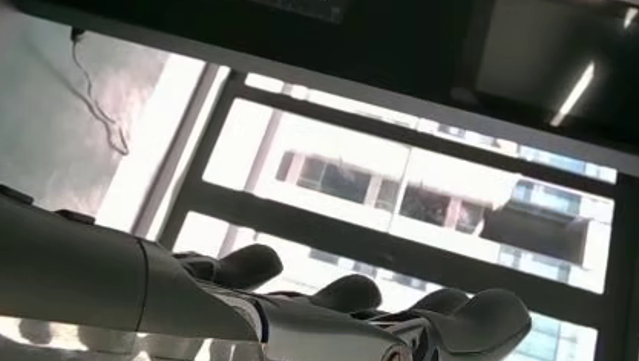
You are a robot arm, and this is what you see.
- depth of pixel column 403, row 228
(1) 601 cm (2) 345 cm
- (2) 345 cm
- Is pixel column 553, row 231 in excess of 100 cm from the lens?
(1) No (2) Yes
- (2) Yes
- What's the camera's distance to pixel column 195, row 187?
(1) 215 cm (2) 345 cm (3) 553 cm
- (2) 345 cm
